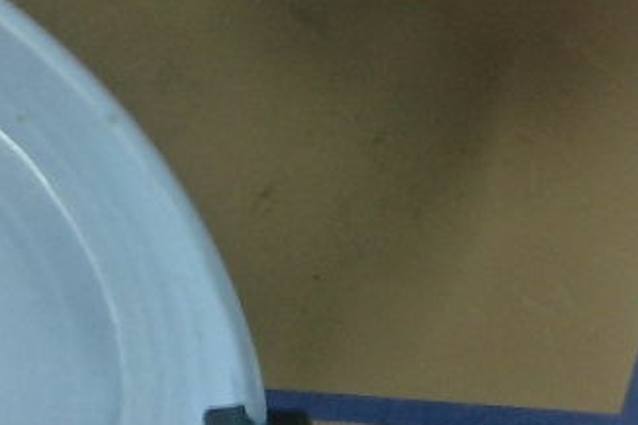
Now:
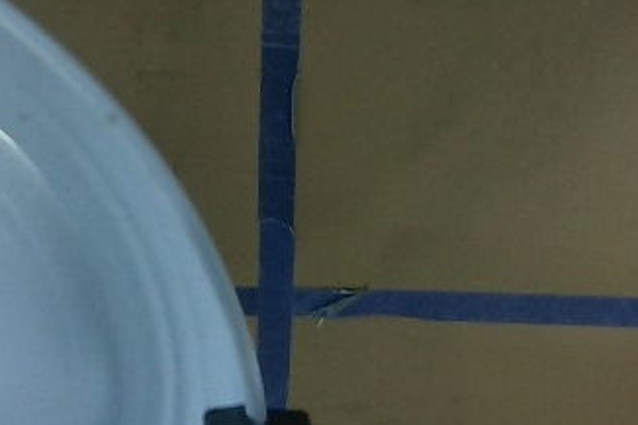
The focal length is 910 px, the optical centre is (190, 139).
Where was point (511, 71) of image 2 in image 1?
hidden
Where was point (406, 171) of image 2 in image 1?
out of view
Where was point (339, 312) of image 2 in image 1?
out of view
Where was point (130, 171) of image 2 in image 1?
moved
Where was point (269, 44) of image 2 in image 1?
out of view
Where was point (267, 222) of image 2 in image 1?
out of view
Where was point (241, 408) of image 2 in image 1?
on the gripper
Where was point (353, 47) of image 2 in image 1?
out of view
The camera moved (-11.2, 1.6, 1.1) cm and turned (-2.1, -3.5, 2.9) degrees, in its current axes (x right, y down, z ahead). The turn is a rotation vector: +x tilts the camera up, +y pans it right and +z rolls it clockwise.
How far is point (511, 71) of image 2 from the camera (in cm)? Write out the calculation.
Same point in image 1: hidden, so can't triangulate
Depth: about 23.0 cm
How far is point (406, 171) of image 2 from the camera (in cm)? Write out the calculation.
Same point in image 1: out of view, so can't triangulate
Depth: about 24.3 cm
